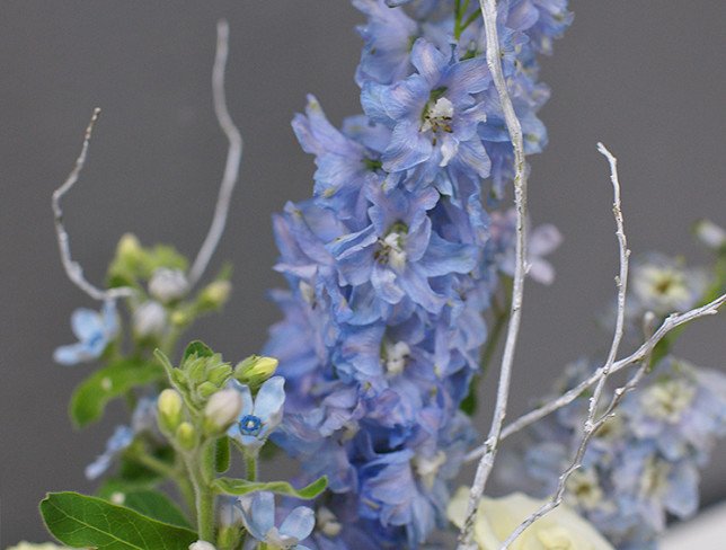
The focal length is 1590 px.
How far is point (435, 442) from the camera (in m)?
0.596
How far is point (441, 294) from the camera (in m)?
0.571
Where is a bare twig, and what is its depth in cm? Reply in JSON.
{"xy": [230, 156], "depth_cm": 72.9}
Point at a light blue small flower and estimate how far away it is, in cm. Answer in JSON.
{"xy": [259, 413], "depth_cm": 53.2}
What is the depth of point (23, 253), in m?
0.765
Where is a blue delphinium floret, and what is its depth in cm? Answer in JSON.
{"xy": [432, 114], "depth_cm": 55.0}
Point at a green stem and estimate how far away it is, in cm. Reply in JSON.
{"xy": [202, 500], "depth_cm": 52.4}
